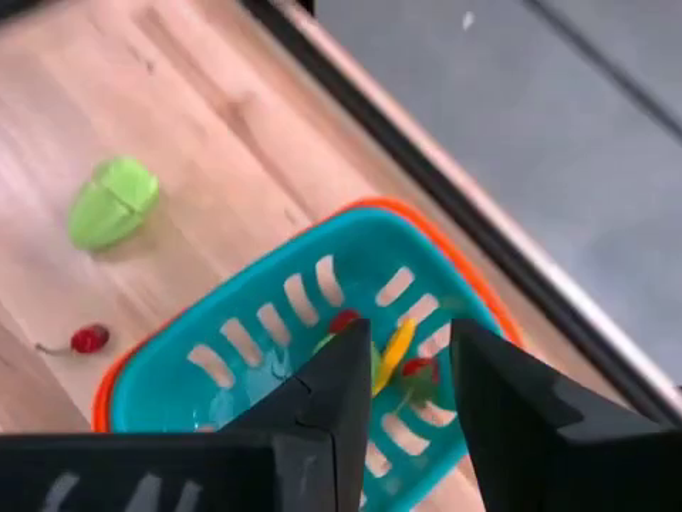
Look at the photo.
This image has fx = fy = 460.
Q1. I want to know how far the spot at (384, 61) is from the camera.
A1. 152.9 cm

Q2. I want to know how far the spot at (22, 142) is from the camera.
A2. 40.0 cm

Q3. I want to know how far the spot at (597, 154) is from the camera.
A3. 149.2 cm

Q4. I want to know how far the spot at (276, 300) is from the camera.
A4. 34.1 cm

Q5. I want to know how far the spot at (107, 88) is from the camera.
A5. 42.2 cm

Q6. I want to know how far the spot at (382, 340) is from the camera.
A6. 36.7 cm

